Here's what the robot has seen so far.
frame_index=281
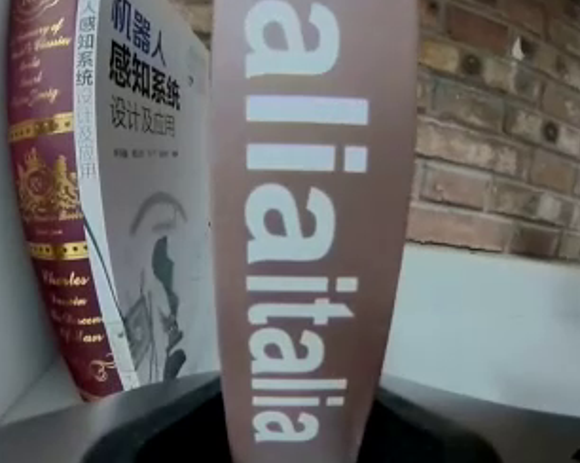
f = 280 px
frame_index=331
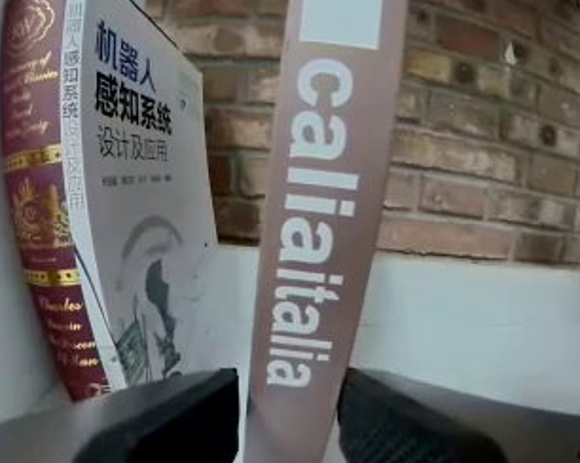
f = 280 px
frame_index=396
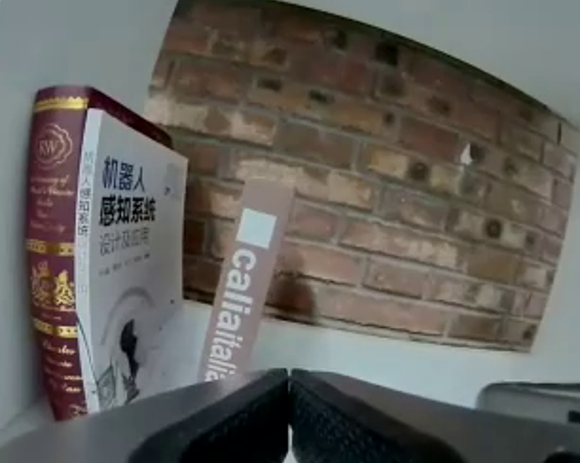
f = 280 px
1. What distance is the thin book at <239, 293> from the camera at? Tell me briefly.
6.7 inches, roughly.
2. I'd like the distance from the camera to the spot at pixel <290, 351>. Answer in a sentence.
The depth is 14.6 inches.
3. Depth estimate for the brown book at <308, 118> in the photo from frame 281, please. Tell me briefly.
1.9 inches or so.
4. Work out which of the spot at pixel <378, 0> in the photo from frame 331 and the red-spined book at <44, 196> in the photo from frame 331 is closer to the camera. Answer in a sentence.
It's the spot at pixel <378, 0> in the photo from frame 331.
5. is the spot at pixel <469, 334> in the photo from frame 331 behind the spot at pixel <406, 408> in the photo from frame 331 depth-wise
Yes
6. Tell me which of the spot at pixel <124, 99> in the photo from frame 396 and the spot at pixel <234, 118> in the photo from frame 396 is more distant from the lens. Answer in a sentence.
The spot at pixel <234, 118> in the photo from frame 396 is deeper.
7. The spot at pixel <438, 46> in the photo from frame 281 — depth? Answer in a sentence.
The depth is 12.7 inches.
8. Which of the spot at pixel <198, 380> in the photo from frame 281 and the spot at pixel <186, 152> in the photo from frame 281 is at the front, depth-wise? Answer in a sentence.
The spot at pixel <198, 380> in the photo from frame 281 is closer to the camera.
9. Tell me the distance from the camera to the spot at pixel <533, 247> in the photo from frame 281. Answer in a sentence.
I'd say 16.0 inches.
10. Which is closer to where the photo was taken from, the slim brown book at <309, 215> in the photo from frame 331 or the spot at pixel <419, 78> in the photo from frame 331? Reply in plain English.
Going with the slim brown book at <309, 215> in the photo from frame 331.
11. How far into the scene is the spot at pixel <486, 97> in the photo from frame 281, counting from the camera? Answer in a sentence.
The spot at pixel <486, 97> in the photo from frame 281 sits about 13.5 inches away.
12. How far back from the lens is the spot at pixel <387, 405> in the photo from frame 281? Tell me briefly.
Close to 2.7 inches.
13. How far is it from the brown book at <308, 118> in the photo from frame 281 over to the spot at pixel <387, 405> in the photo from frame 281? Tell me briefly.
Close to 2.9 inches.
